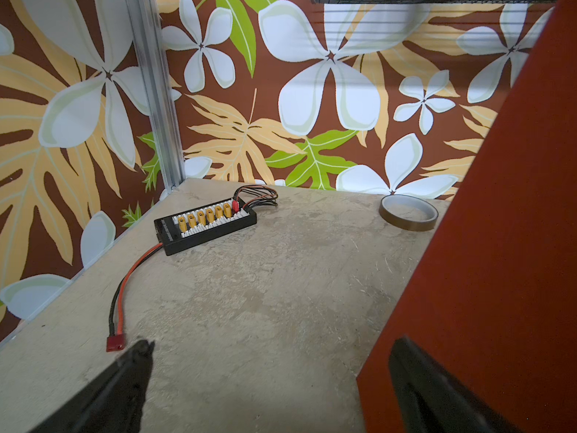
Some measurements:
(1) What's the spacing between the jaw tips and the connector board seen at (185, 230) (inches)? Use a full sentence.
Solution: The straight-line distance between the gripper tips and the connector board seen at (185, 230) is 11 inches.
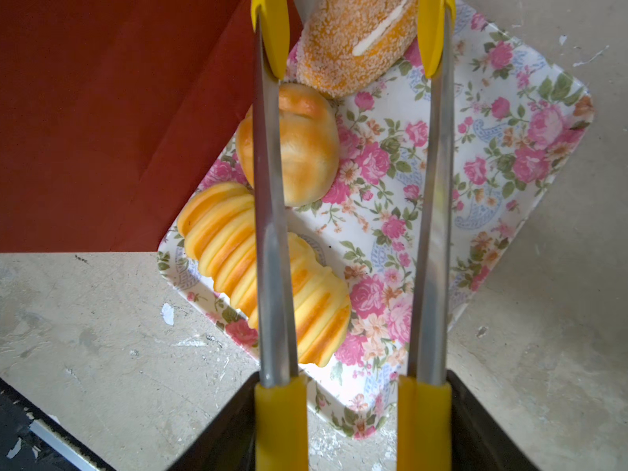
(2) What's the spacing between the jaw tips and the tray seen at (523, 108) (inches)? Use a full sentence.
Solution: The straight-line distance between the gripper tips and the tray seen at (523, 108) is 9 inches.
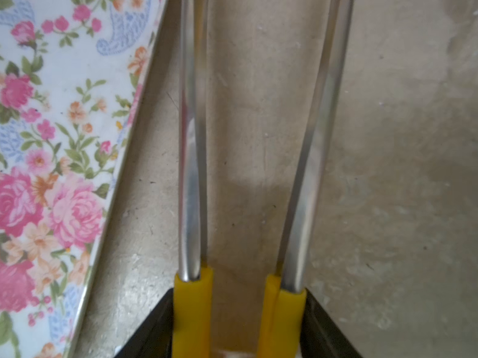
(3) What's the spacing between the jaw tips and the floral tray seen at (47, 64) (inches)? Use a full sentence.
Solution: The straight-line distance between the gripper tips and the floral tray seen at (47, 64) is 6 inches.
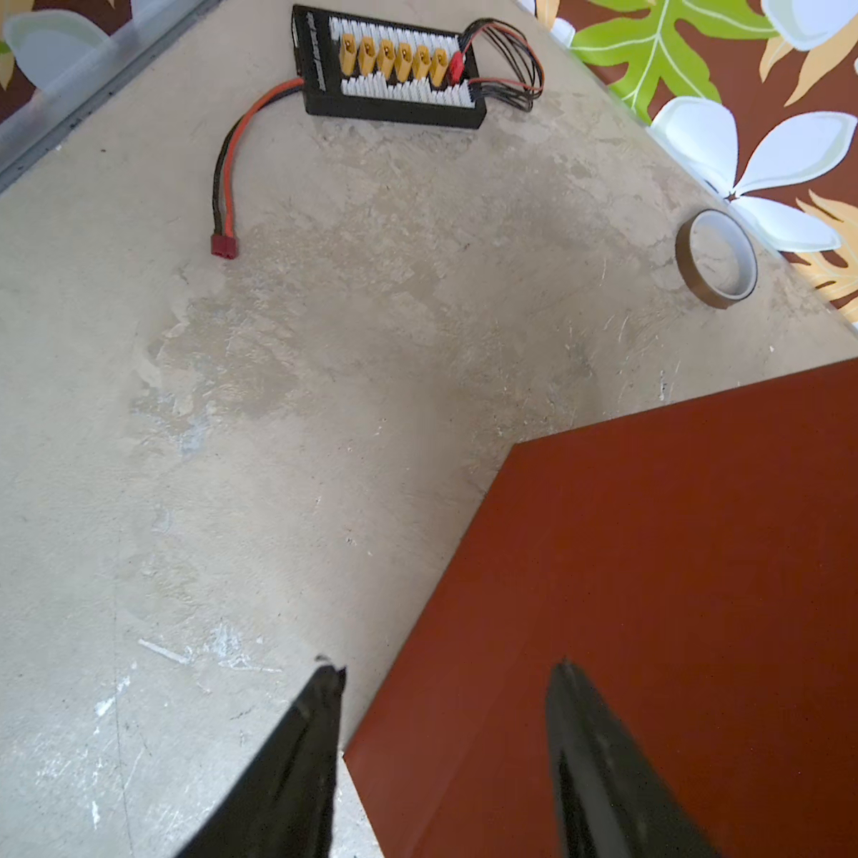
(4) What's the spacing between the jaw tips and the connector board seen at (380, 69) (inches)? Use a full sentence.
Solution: The straight-line distance between the gripper tips and the connector board seen at (380, 69) is 15 inches.
